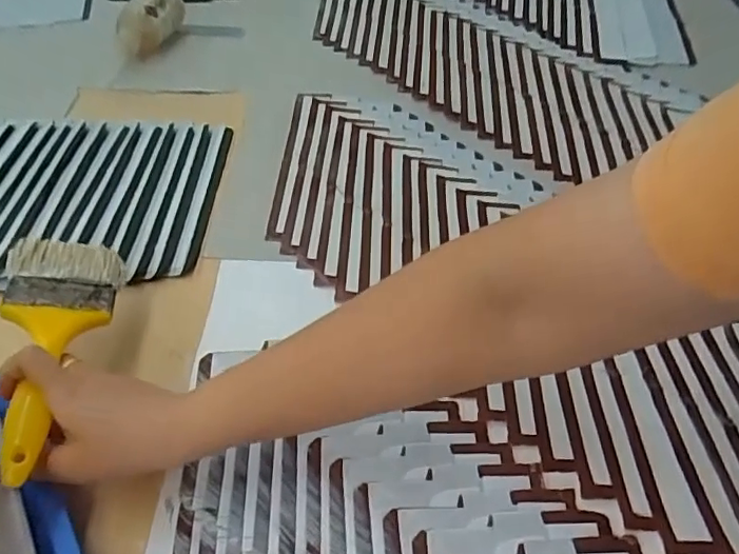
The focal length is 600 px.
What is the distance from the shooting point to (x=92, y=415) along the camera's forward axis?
0.352 metres

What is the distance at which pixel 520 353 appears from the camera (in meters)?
0.310

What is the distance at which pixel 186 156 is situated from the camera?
2.168 feet

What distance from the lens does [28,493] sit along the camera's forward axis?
35.5cm

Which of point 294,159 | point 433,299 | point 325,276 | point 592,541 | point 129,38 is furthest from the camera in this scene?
point 129,38

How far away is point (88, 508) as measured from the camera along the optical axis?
1.250 ft

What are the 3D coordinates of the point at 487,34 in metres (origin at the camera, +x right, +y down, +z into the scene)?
(0.157, -0.324, 0.803)

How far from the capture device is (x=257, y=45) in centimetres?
78.9

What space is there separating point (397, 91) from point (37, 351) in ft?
1.696

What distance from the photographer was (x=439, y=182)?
604mm

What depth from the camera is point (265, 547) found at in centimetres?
36.4

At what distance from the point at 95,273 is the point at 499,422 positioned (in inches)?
12.46

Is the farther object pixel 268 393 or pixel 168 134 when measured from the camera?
pixel 168 134

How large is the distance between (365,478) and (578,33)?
0.685 metres

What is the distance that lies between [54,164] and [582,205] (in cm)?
55.6

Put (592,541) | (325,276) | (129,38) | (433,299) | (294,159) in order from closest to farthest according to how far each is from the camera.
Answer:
(433,299), (592,541), (325,276), (294,159), (129,38)

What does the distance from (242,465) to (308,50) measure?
0.586 m

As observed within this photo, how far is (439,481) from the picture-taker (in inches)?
15.49

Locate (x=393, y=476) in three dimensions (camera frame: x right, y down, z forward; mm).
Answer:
(16, 131, 394)

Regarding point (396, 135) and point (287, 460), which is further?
point (396, 135)

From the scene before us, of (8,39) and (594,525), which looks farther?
(8,39)

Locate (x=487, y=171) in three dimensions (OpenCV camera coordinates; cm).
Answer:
(12.3, -11.1, 62.9)

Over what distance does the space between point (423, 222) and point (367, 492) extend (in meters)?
0.272
